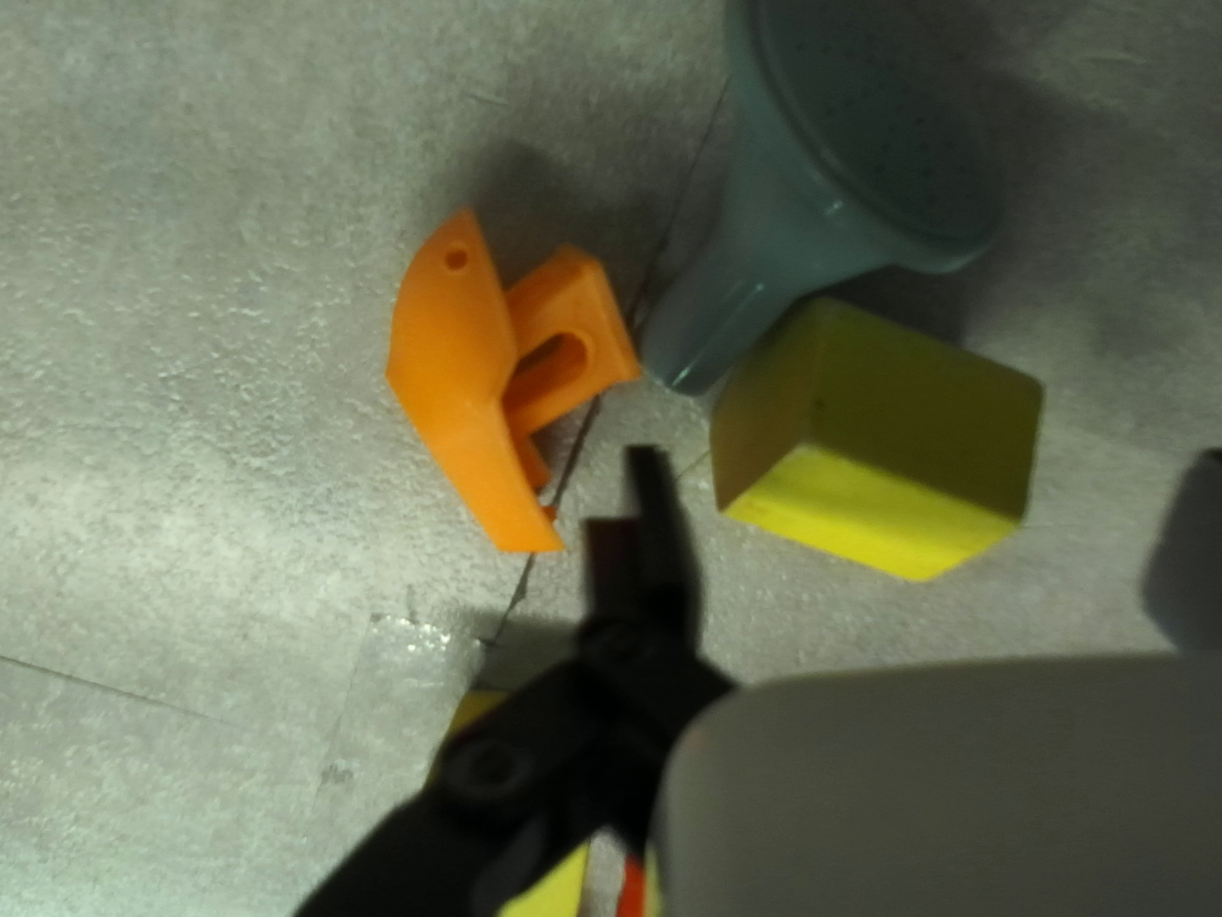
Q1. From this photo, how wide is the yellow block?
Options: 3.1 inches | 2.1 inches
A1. 2.1 inches

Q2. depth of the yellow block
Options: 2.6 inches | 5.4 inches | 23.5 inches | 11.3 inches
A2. 5.4 inches

